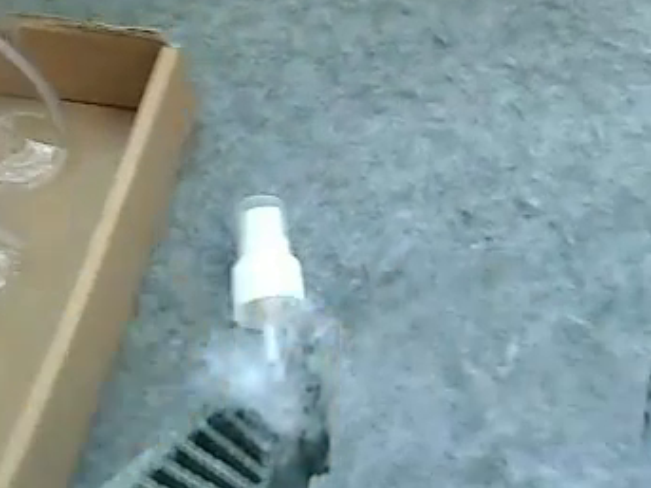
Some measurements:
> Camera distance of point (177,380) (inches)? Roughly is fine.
11
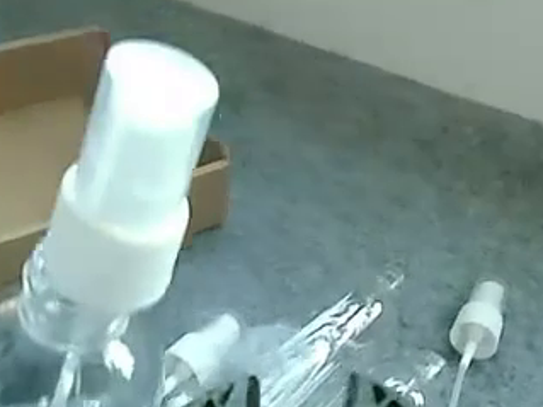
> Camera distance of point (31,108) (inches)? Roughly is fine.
19
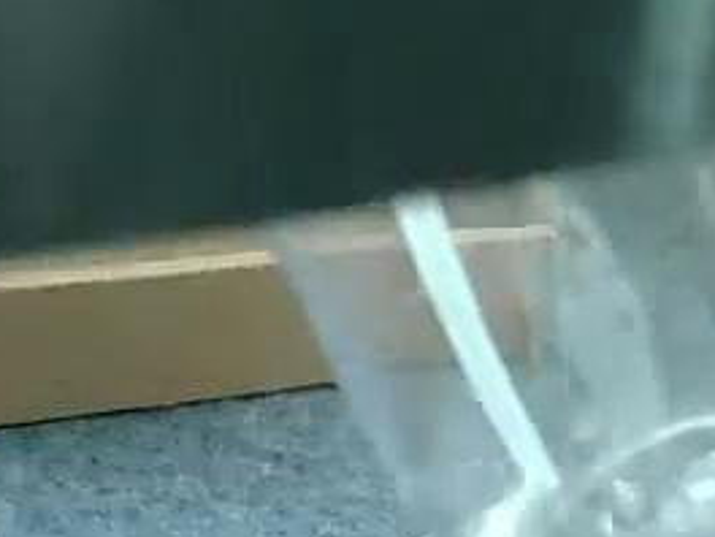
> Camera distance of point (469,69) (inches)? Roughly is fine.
4
